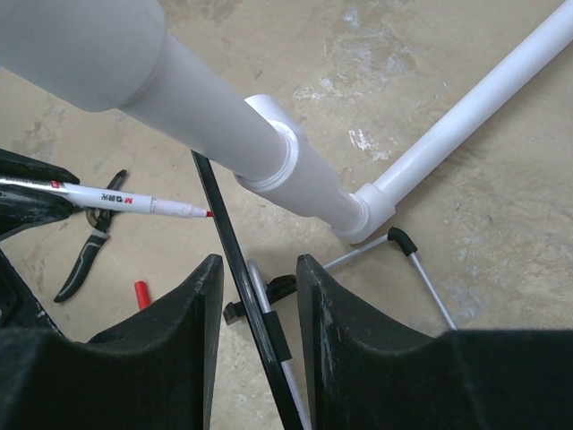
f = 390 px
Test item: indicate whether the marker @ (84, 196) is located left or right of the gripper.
left
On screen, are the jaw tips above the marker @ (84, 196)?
no
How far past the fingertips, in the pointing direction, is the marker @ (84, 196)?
5.8cm
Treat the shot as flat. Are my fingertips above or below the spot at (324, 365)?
above
